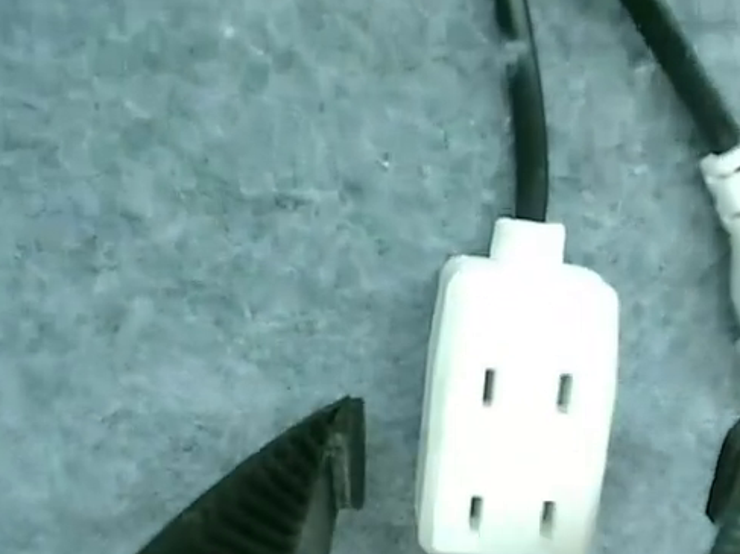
what is distance of the spot at 411,296 to the camera
Answer in a sentence. -> The depth of the spot at 411,296 is 5.1 inches.
How far does the camera sit from the outlet socket at 518,404? Answer in a sentence. -> The outlet socket at 518,404 lies at roughly 4.5 inches from the camera.
How much is the distance from the spot at 221,308 to the outlet socket at 518,404? Answer in a sentence. -> As the crow flies, the spot at 221,308 to the outlet socket at 518,404 is 2.3 inches.
